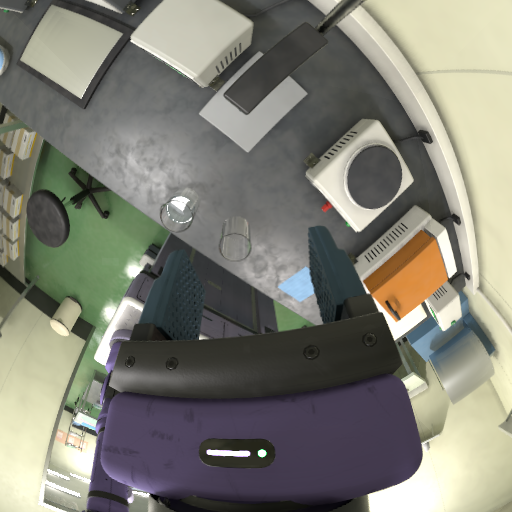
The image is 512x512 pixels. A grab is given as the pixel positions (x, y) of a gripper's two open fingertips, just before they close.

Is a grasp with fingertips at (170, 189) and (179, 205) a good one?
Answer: Yes

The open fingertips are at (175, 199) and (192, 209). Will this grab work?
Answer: No

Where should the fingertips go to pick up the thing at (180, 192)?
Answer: [[172, 190], [201, 210]]

